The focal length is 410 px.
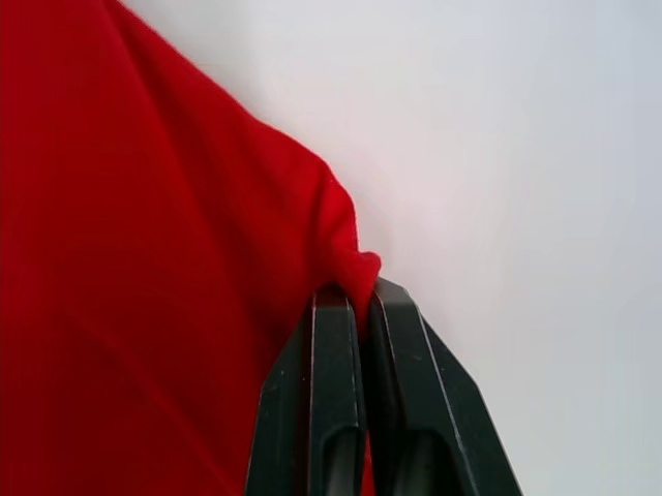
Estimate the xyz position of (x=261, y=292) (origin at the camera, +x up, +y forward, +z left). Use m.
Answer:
(-0.011, 0.098, 0.017)

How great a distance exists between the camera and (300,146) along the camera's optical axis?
0.105m

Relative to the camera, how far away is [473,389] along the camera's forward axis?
6.2 centimetres

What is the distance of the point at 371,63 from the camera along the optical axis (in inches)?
4.74

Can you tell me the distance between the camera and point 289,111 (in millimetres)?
109

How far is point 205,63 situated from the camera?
0.349ft

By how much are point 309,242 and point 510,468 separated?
0.205ft

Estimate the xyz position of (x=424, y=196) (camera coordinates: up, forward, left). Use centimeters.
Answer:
(1.4, 11.5, -2.7)

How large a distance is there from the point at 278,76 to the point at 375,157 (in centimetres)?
3.5

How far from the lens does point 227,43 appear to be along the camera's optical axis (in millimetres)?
110

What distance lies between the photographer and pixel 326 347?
0.213ft

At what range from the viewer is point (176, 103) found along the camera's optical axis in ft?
0.328

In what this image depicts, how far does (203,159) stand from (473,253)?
79 mm

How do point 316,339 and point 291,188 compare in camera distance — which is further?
point 291,188

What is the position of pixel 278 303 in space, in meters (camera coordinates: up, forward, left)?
(-0.014, 0.097, 0.012)

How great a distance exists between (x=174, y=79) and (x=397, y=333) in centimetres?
8.1

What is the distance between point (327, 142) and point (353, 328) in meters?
0.058

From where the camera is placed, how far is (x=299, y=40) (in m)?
0.116

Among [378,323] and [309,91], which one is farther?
[309,91]
